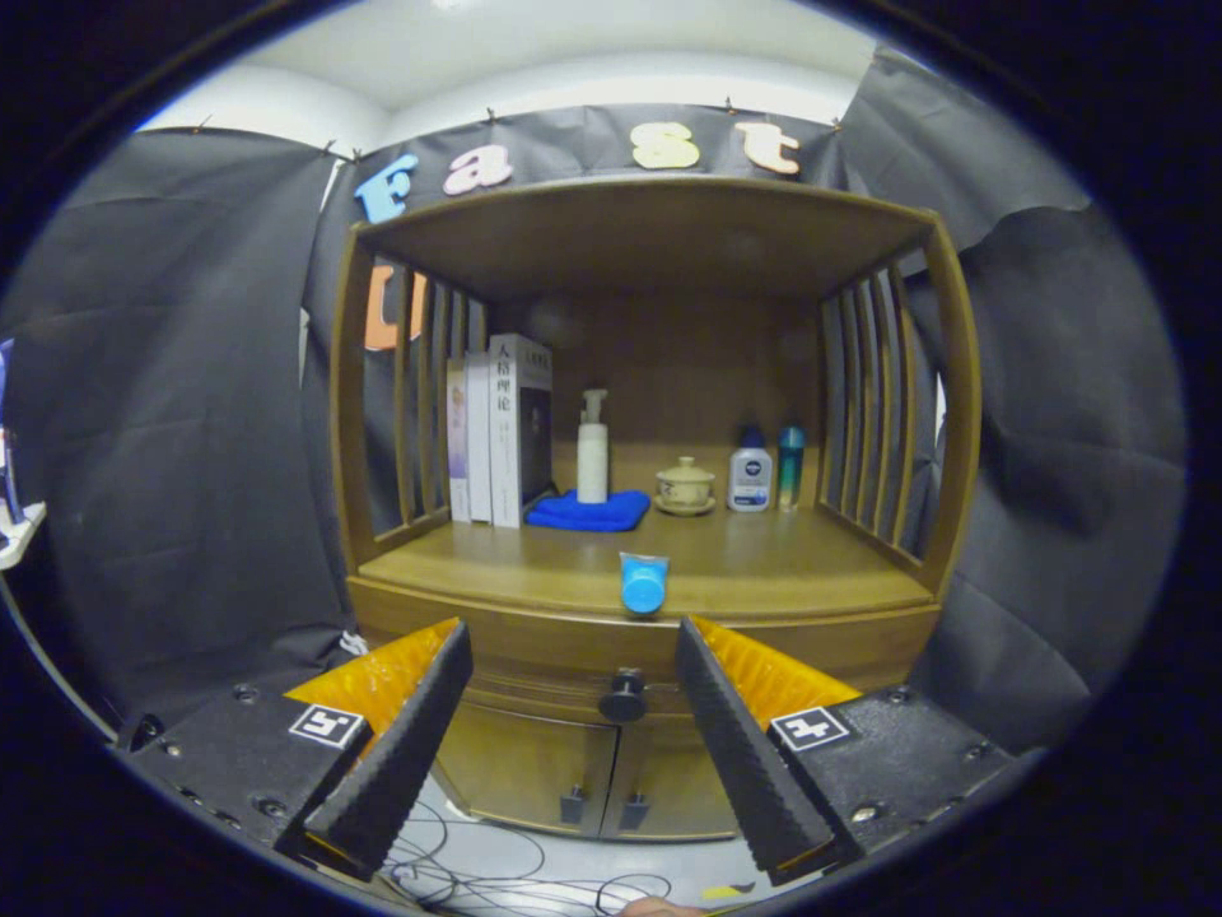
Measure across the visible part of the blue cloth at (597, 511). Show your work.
Actual span ≈ 14.8 cm
Edges: (530, 511), (646, 511)
Span in pixels = 646 − 530 = 116 px
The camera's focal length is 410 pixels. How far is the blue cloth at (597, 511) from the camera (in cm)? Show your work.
Distance = focal length × actual span ÷ span in pixels = 410 × 14.8 ÷ 116 = 52.3 cm
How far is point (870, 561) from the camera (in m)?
0.335
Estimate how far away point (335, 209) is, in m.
0.842
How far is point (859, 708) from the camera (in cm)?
6.1
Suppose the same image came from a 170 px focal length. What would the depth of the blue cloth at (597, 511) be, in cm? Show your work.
Distance = focal length × actual span ÷ span in pixels = 170 × 14.8 ÷ 116 = 21.7 cm
